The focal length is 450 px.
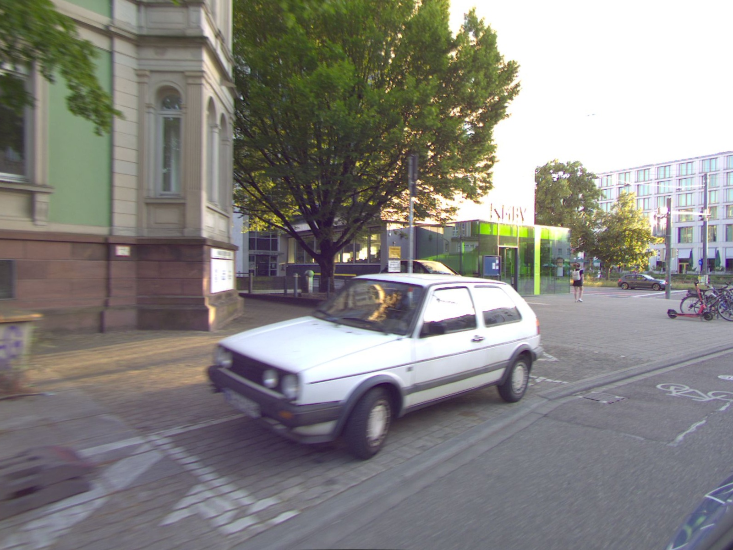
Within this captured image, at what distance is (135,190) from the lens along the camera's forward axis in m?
9.01

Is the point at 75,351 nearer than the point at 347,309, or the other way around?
the point at 347,309

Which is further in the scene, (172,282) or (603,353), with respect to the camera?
(172,282)

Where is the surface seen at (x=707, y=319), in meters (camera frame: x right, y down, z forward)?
(10.18, 1.27, 13.89)

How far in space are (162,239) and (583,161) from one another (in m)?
63.4

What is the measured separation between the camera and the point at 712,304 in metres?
15.0

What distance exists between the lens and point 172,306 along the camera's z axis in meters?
8.91

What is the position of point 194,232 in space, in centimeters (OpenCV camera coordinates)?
(-348, -83, 911)

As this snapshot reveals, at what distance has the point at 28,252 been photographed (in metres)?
7.67

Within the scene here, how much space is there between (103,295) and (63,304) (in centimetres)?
69

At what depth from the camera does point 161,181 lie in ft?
36.8

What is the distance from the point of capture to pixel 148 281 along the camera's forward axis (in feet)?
29.6

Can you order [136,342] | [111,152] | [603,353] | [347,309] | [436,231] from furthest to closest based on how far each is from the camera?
[436,231], [111,152], [603,353], [136,342], [347,309]

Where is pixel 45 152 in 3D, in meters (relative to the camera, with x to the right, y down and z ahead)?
(-5.67, -2.08, 7.86)

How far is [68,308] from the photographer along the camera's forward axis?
8.07 m

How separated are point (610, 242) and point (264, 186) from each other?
50.8m

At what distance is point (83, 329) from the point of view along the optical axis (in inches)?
323

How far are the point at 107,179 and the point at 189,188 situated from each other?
4.96ft

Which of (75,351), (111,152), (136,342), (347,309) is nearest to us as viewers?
(347,309)

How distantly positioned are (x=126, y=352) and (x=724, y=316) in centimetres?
1728

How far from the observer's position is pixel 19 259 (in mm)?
7606

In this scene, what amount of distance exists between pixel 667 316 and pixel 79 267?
15.9 m
